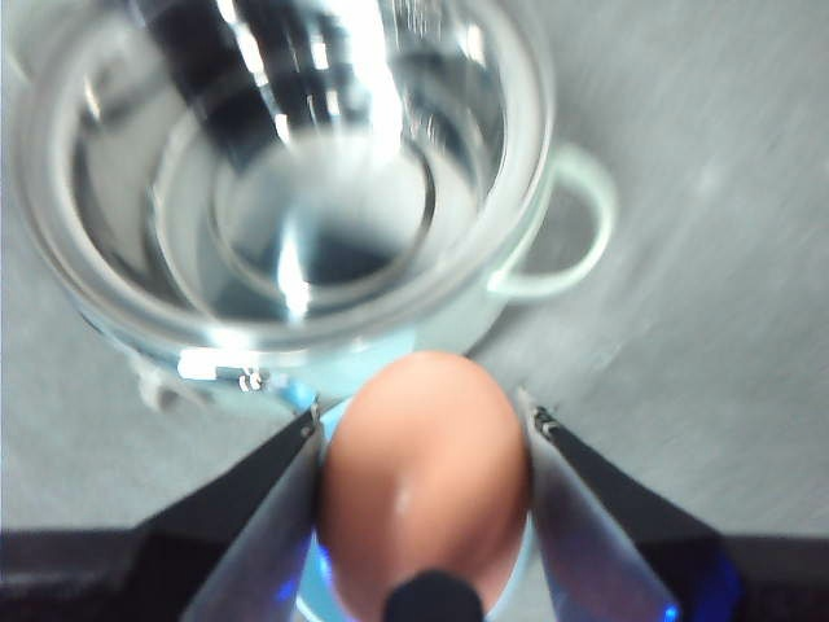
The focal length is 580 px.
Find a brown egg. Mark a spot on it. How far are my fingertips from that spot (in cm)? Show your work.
Where the fingertips would meet: at (424, 421), depth ≈ 13.4 cm
Brown egg: at (424, 491), depth ≈ 10.2 cm
Forward = object depth − fingertip depth = 10.2 − 13.4 = -3.2 cm
Right of the fingertips ≈ 0.0 cm
Down from the fingertips ≈ 0.6 cm
Distance = √(forward² + right² + down²) = √((-3.2)² + 0.0² + 0.6²) = 3.3 cm
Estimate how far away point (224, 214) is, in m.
0.344
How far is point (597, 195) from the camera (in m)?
0.256
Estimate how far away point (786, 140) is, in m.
0.389
